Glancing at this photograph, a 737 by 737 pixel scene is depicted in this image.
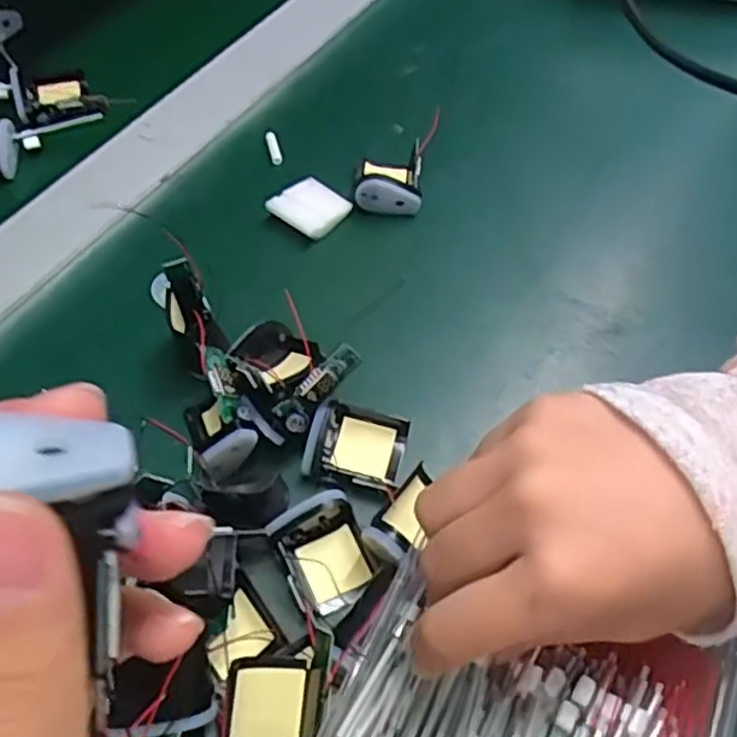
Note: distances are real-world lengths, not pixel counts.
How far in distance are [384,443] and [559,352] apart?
0.103 m

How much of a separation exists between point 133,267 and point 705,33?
441 mm

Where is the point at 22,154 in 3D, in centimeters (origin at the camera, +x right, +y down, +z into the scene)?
(-20.6, -12.7, 43.4)

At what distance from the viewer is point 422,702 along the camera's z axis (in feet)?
0.774

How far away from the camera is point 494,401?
350 mm

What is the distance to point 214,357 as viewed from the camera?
0.327 metres

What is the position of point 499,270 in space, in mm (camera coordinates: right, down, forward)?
(70, -52, 390)

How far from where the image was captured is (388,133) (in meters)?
0.442

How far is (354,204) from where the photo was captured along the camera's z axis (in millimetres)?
407

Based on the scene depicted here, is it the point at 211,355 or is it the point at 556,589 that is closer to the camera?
the point at 556,589

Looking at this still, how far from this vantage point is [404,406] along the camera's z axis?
35.1 cm

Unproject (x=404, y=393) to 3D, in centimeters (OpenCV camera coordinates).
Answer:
(1.7, 1.2, 35.2)

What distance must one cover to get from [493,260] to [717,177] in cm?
23.7

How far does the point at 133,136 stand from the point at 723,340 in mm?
351

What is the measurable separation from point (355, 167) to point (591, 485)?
284 millimetres

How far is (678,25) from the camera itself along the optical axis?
0.525 meters

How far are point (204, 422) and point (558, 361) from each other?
174 millimetres

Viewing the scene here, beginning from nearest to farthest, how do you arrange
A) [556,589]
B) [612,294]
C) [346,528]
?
1. [556,589]
2. [346,528]
3. [612,294]

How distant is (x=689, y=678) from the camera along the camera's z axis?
0.765ft

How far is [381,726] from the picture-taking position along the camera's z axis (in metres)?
0.230

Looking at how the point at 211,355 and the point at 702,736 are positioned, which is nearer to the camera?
the point at 702,736

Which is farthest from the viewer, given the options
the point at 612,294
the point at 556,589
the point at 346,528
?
the point at 612,294

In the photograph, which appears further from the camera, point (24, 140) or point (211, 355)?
point (24, 140)
